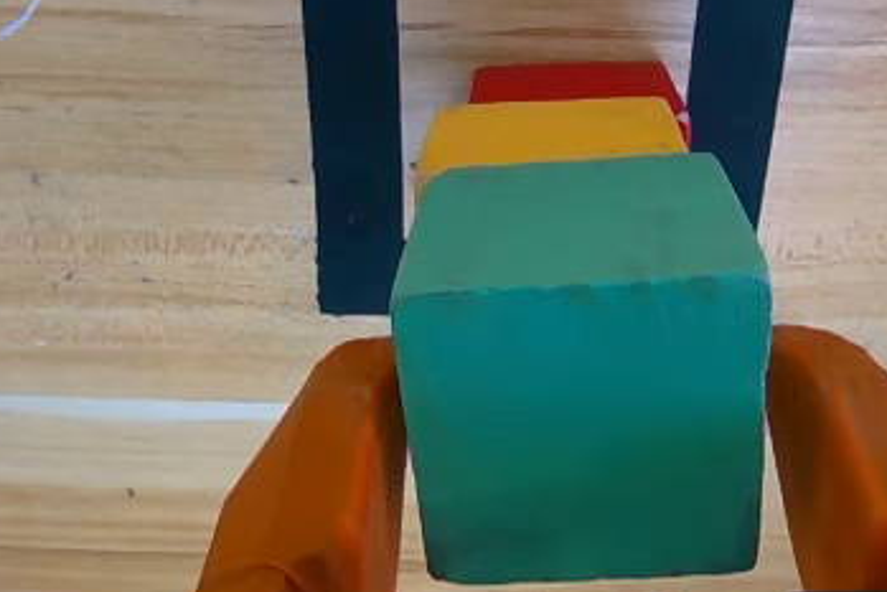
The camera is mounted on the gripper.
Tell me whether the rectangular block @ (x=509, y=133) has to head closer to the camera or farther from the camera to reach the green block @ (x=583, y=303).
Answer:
closer
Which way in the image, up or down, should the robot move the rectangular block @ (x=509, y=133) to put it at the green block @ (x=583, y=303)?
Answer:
down
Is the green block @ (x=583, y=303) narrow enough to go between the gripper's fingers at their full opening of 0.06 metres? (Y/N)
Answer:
Y
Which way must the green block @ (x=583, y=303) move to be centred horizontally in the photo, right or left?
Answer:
left
